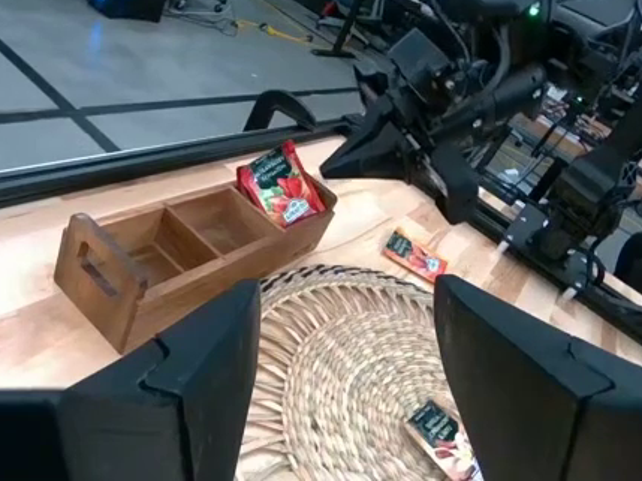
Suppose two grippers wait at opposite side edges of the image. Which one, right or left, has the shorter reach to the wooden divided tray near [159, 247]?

left

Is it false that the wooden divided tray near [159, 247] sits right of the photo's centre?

yes

